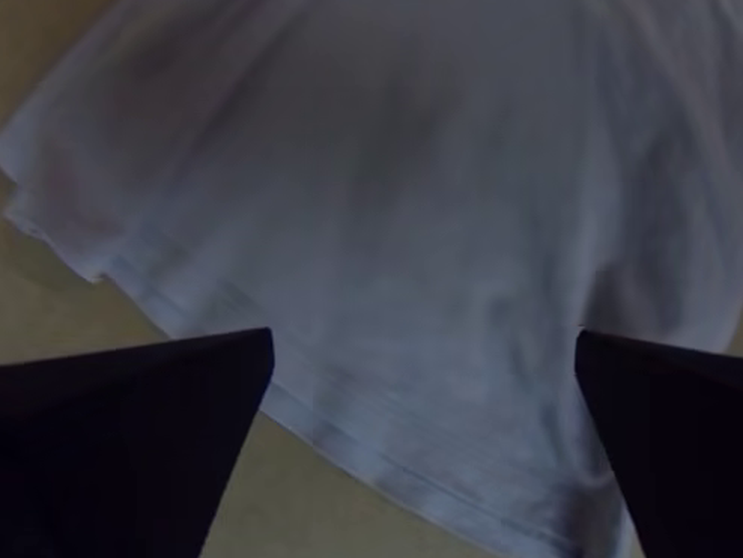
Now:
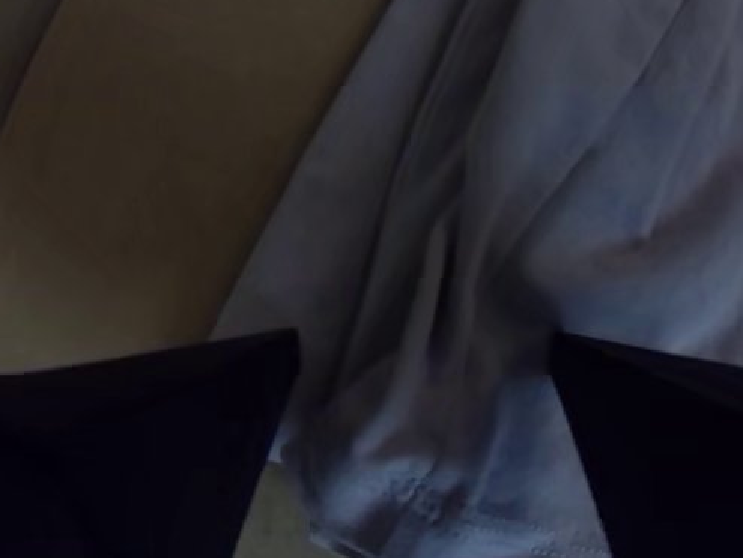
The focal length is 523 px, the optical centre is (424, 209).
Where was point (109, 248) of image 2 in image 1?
[6, 85]
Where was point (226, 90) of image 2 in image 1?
[80, 14]
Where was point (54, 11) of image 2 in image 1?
out of view
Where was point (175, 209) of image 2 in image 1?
[38, 69]
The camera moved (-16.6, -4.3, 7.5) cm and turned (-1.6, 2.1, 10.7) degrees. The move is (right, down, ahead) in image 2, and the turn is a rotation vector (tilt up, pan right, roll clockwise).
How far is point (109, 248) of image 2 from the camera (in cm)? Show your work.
Match in image 1: (6, 85)
Lens distortion: too large to triangulate
Depth ≈ 13.9 cm
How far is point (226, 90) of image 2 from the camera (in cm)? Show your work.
Match in image 1: (80, 14)
Lens distortion: too large to triangulate
Depth ≈ 15.5 cm
